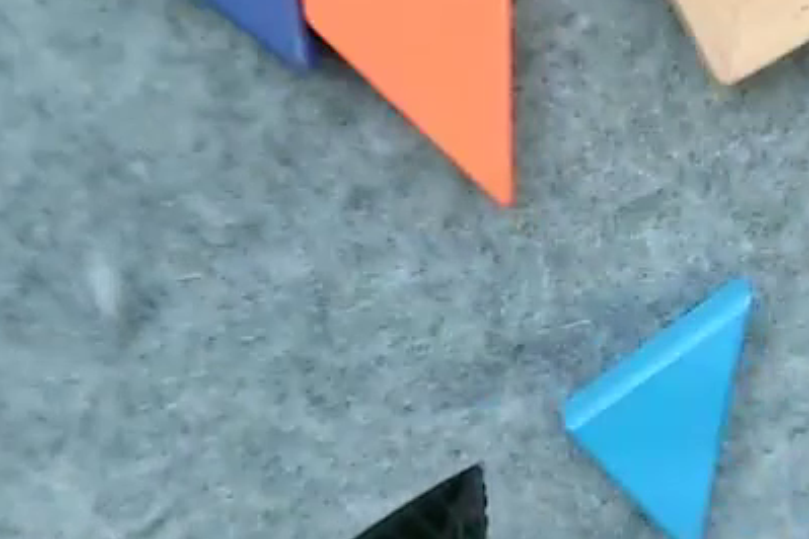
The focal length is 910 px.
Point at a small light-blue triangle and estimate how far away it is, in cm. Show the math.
Pixel: (670, 410)
Edge pixels: (573, 391), (726, 421)
Apparent span = √((726 - 573)² + (421 - 391)²) = 156 px
Physical span ≈ 2.4 cm
Depth = focal length × physical span / apparent span = 910 × 2.4 / 156 = 14.0 cm
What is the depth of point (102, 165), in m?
0.133
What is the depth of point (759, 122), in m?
0.130
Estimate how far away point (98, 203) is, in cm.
13.6
